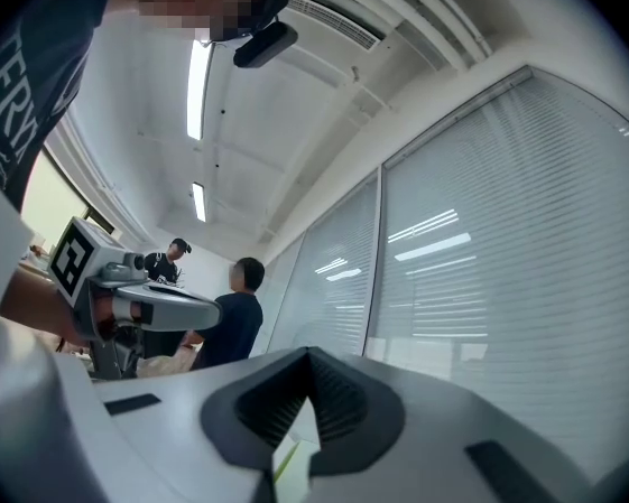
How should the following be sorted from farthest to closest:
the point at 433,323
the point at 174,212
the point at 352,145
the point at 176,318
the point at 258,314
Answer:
the point at 174,212, the point at 352,145, the point at 258,314, the point at 433,323, the point at 176,318

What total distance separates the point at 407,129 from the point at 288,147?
189.6cm

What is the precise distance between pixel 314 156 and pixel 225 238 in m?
3.59

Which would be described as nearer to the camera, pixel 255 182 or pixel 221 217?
pixel 255 182

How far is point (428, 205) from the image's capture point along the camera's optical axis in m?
0.64

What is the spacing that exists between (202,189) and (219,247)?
2418 mm

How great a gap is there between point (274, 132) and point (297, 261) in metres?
1.96

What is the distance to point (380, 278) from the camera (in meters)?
0.70

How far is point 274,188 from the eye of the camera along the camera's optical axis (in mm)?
3203

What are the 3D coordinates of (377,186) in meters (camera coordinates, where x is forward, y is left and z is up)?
(1.080, -0.424, 0.443)

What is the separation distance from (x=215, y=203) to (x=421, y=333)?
465.2 cm

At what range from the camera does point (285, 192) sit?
10.186 ft

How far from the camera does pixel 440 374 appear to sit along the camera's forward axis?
0.32 metres

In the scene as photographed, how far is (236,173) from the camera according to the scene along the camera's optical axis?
298.2 cm

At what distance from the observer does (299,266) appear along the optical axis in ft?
5.58

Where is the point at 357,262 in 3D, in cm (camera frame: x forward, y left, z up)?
(88.9, -22.8, -5.9)

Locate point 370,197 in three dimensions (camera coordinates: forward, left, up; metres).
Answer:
(1.087, -0.375, 0.363)

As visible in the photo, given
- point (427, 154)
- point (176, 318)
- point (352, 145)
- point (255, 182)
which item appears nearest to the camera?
point (176, 318)

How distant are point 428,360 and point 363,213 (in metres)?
0.89

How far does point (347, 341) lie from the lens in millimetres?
669

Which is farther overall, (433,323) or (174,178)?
(174,178)

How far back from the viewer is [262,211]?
3855mm

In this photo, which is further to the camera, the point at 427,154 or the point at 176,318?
the point at 427,154
